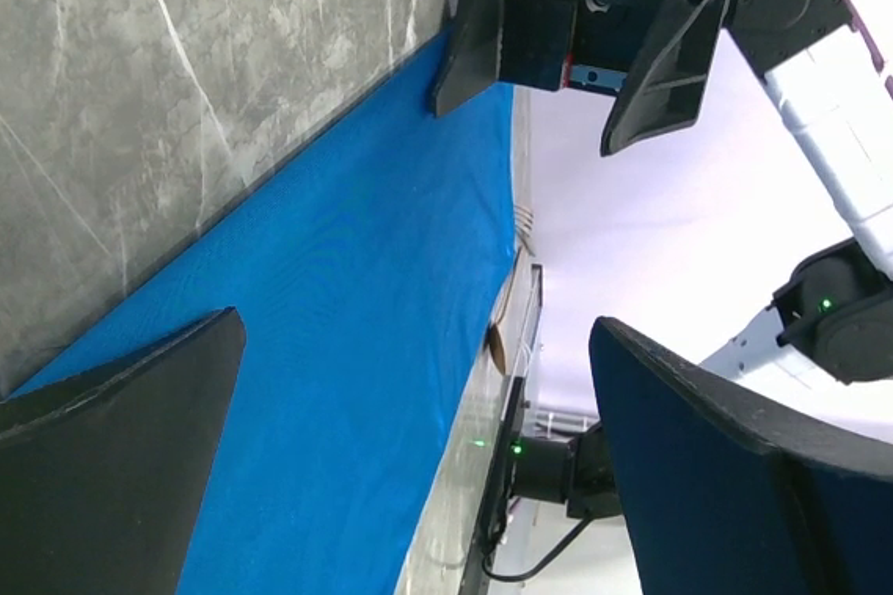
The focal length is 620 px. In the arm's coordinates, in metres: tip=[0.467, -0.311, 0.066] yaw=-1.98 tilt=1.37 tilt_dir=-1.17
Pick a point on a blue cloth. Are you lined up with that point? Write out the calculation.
Blue cloth: pixel (363, 266)
Going straight down, the gripper lands at: (232, 313)
Offset right in the picture: about 0.087 m
Offset up in the picture: about 0.004 m
Picture right, in the arm's axes = (cos(yaw), sin(yaw)) = (cos(-1.98), sin(-1.98)) = (-0.398, -0.917)
Picture up, in the arm's axes = (-sin(yaw), cos(yaw)) = (0.917, -0.398)
Move = offset right * picture right + offset up * picture up = 0.087 * (-0.398, -0.917) + 0.004 * (0.917, -0.398) = (-0.031, -0.081) m
Goal = tip + move = (0.467, -0.311) + (-0.031, -0.081) = (0.436, -0.392) m
Distance to move = sqrt((-0.031)^2 + (-0.081)^2) = 0.087 m
Lined up (within 0.02 m)? 0.087 >= 0.02, so no
